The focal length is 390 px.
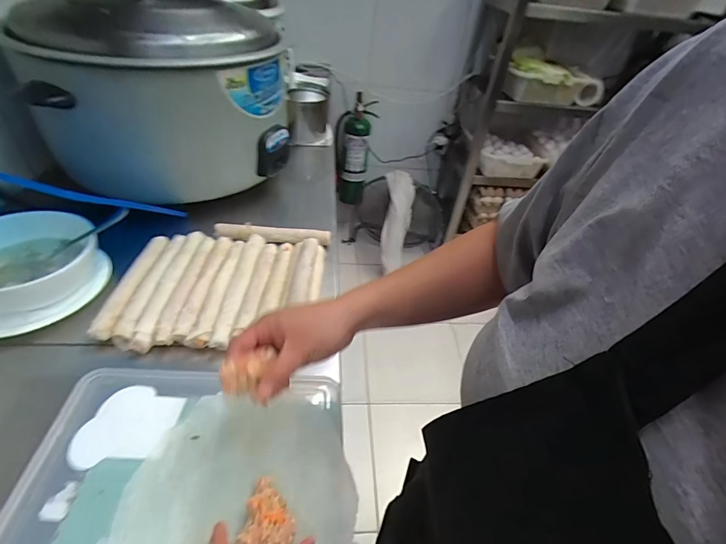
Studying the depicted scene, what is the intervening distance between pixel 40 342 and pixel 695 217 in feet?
2.123

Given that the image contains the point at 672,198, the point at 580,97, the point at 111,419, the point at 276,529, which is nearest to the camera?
the point at 672,198

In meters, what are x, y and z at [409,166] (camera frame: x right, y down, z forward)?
(0.237, -0.538, 1.984)

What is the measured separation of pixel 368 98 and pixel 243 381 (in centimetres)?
172.3

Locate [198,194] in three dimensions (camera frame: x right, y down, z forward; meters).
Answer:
(-0.306, -0.144, 0.725)

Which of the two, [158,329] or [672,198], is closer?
[672,198]

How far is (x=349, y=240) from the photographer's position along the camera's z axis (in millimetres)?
2171

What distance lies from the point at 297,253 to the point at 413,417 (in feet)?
3.340

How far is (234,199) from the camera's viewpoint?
0.771m

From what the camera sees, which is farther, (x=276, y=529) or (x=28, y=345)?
(x=28, y=345)

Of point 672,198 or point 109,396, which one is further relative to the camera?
point 109,396

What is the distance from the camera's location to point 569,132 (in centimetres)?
189.8

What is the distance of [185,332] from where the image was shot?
505 millimetres

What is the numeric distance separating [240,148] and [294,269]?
260 mm

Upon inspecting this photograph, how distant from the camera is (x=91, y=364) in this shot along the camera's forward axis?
1.586ft

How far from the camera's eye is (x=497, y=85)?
152.3cm

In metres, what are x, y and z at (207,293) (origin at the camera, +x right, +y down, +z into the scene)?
(-0.218, 0.030, 0.546)

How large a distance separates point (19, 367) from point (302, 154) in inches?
28.26

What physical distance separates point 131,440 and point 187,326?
147mm

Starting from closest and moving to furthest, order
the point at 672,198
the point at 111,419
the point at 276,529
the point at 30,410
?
1. the point at 672,198
2. the point at 276,529
3. the point at 111,419
4. the point at 30,410

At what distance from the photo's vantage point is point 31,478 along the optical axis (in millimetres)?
368

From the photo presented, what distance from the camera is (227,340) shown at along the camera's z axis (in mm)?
493

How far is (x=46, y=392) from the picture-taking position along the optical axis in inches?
18.50
